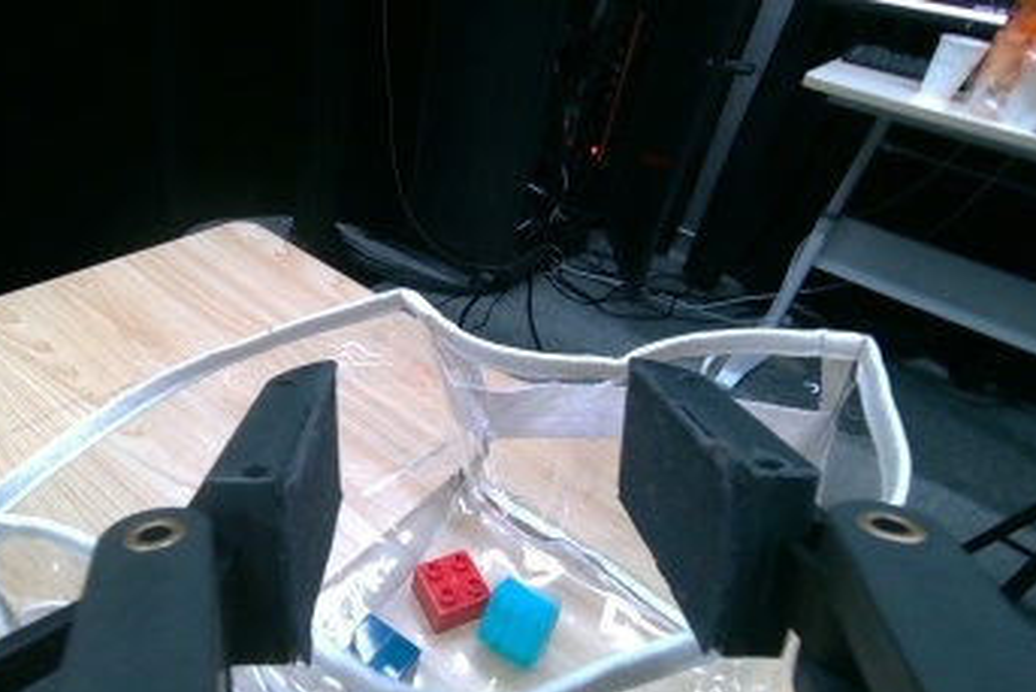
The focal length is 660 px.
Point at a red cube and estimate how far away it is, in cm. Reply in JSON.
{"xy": [454, 593], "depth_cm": 33.9}
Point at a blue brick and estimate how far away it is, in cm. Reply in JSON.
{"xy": [521, 614], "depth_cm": 33.0}
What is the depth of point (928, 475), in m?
1.507
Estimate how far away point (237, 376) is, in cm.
48.3
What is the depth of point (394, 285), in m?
1.847
